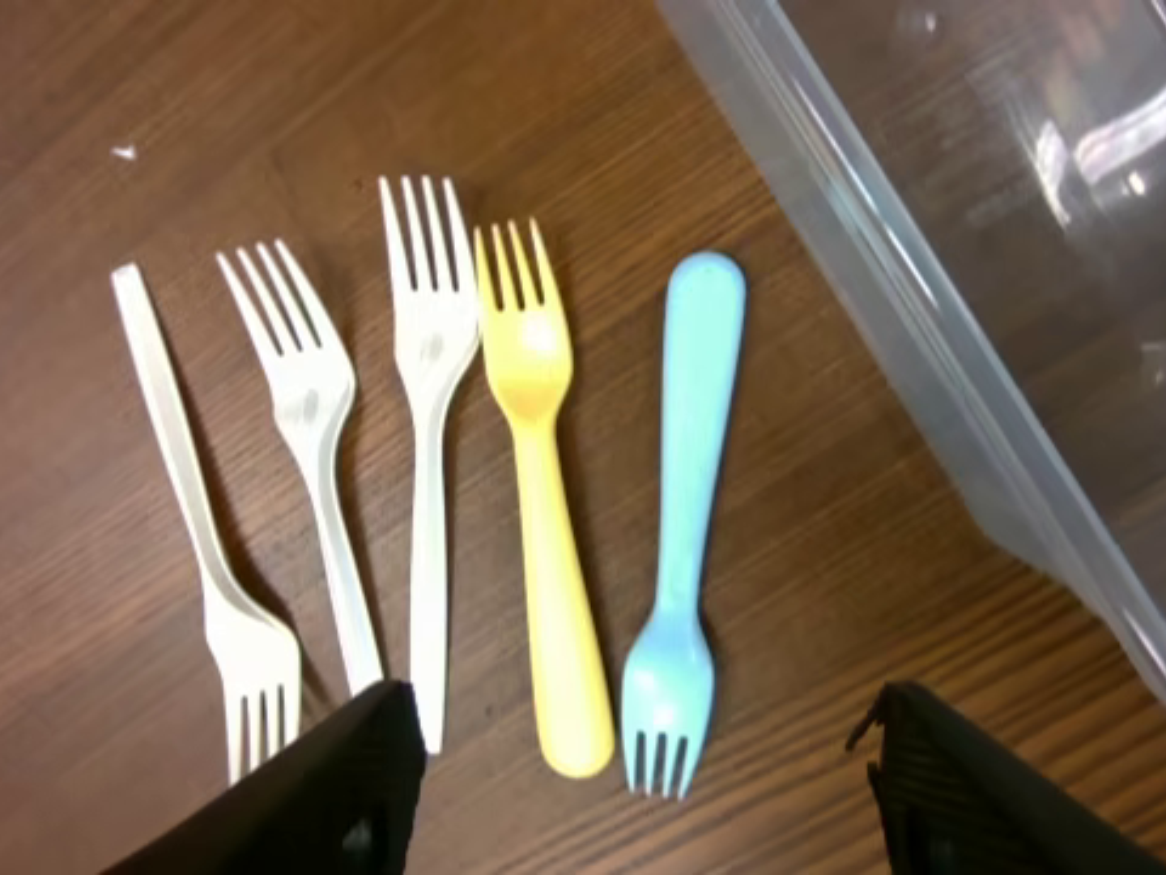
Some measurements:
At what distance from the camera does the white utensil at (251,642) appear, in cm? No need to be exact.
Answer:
It's roughly 24 cm from the lens.
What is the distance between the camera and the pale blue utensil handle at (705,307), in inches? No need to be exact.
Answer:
Approximately 9 in.
